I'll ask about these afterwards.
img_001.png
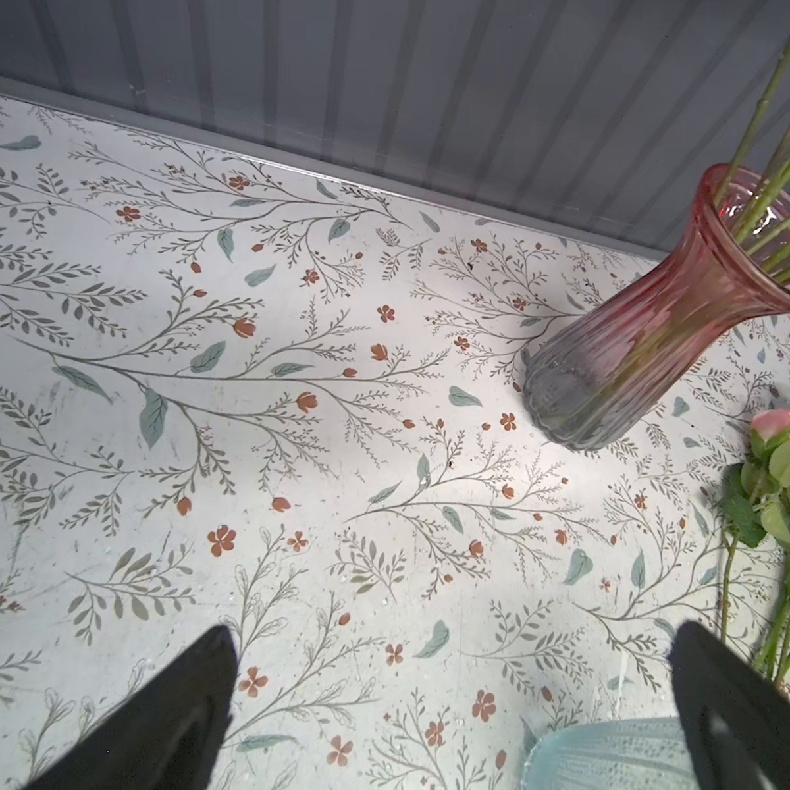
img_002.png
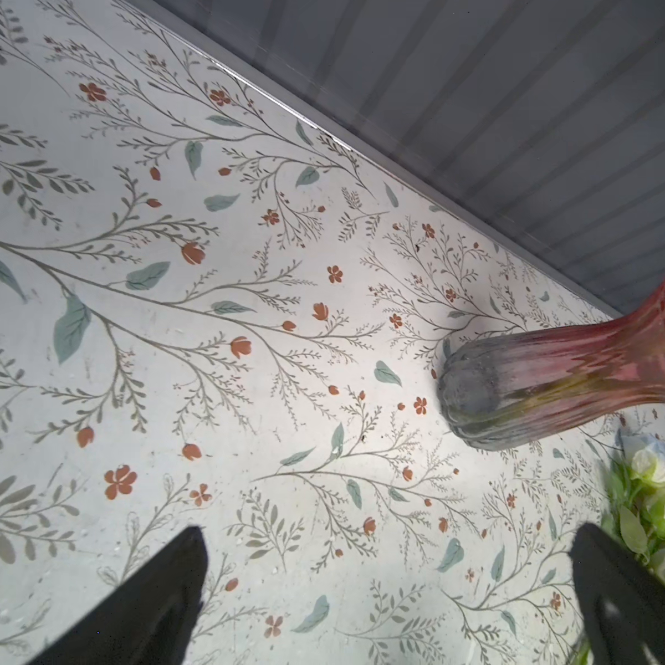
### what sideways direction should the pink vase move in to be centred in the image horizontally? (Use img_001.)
left

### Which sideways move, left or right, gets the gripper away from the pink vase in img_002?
left

